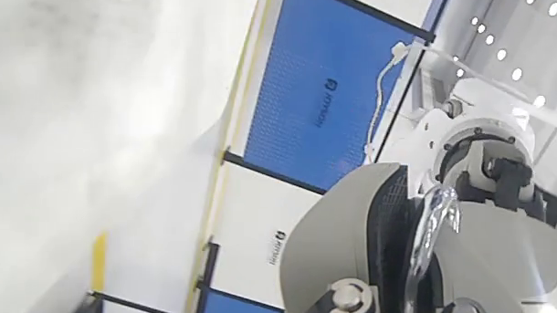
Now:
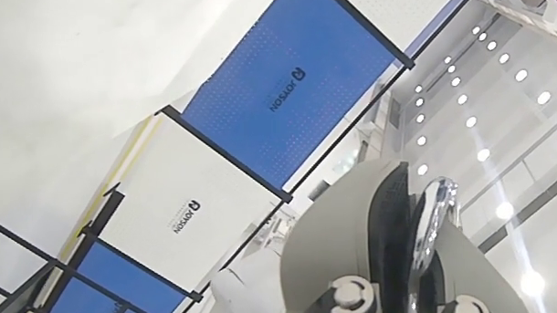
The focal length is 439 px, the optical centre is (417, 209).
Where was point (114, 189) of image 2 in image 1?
[210, 242]
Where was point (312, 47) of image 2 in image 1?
[336, 55]
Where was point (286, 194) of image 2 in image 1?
hidden
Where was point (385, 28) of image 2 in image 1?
[395, 11]
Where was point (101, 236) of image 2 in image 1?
[213, 286]
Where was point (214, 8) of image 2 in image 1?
[175, 40]
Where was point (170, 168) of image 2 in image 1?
[249, 209]
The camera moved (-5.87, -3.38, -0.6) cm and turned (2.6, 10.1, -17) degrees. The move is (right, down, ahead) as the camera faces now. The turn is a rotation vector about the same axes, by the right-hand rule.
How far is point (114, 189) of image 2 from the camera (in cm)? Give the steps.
Match in image 1: (210, 242)
Lens distortion: too large to triangulate
Depth by eye ~ 417.9 cm
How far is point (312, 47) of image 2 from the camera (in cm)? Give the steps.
Match in image 1: (336, 55)
Lens distortion: small
With the camera's turn undone = (336, 55) rotated by (-2.6, -10.1, 17) degrees = (304, 42)
Shift in x = 304 - 312 = -8 px, too small to triangulate
Depth by eye ~ 326.6 cm
